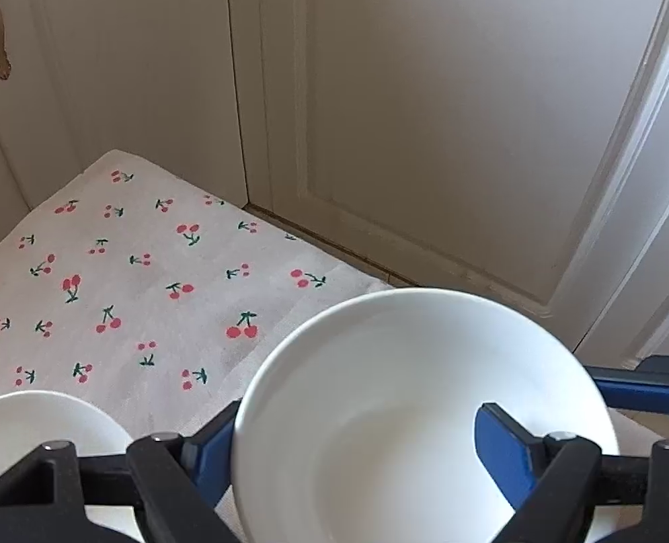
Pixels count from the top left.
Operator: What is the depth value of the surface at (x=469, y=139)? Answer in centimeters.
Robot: Roughly 59.9 cm
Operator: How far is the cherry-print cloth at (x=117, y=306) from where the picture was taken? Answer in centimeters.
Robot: Roughly 24.5 cm
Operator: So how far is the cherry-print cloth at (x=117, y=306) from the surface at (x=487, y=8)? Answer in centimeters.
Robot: Roughly 46.4 cm
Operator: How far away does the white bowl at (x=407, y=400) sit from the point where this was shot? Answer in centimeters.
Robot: Roughly 16.0 cm
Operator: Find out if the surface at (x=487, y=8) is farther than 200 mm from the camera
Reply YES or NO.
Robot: YES
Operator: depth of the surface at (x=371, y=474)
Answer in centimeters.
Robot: Roughly 14.9 cm
